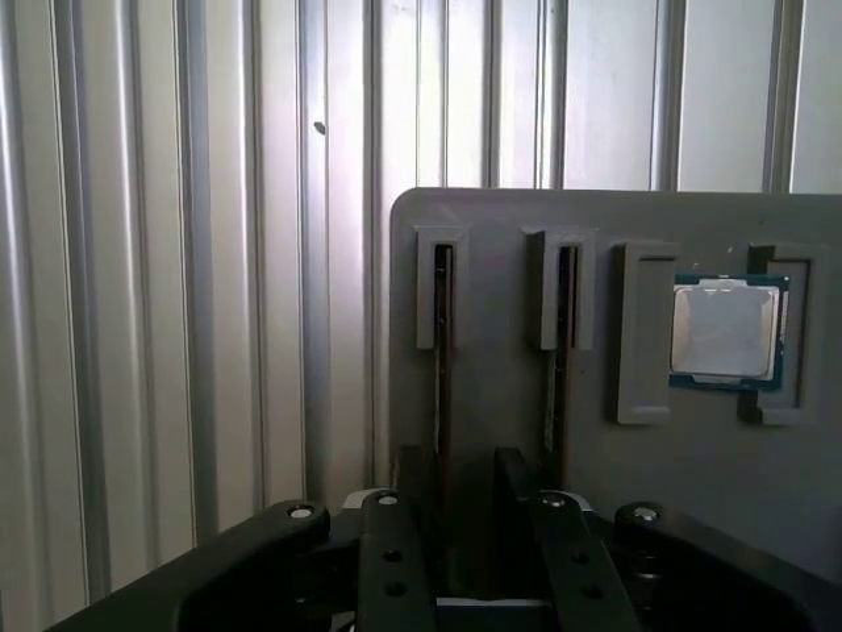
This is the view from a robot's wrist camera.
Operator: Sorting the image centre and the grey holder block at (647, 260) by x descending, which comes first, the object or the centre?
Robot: the object
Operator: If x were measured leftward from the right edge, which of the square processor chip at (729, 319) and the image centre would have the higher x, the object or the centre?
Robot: the centre
